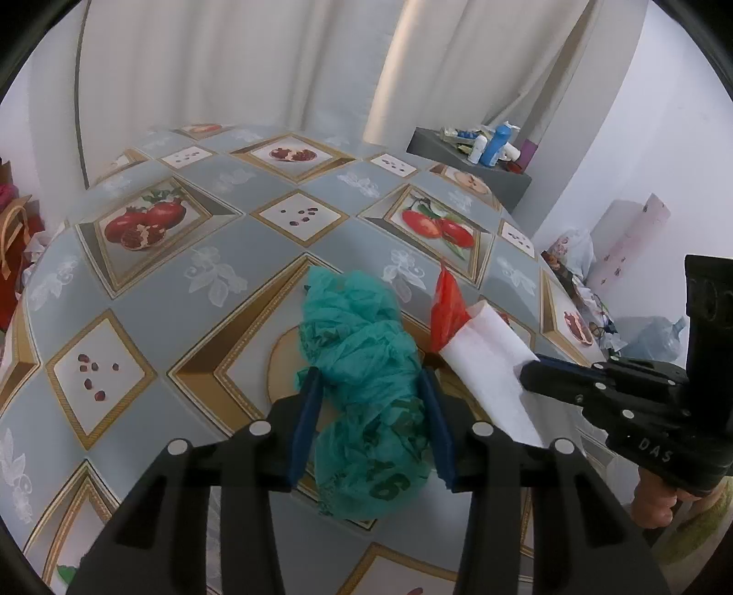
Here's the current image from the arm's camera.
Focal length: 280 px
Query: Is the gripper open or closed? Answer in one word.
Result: Open
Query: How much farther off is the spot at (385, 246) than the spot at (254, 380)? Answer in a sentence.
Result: From the viewpoint, the spot at (385, 246) is farther than the spot at (254, 380) by approximately 10.3cm.
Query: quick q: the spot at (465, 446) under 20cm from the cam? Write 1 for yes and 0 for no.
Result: 1
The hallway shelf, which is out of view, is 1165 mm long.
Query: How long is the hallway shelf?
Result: 1165 mm
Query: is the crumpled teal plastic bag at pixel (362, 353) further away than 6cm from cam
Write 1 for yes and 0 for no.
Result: 1
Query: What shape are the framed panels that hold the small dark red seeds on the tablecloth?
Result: Diamond-shaped
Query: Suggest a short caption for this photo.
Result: Gripper reaching over a patterned tabletop
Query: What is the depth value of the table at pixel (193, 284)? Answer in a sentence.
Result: Along the camera's viewing axis, the table at pixel (193, 284) is 16.5cm out.
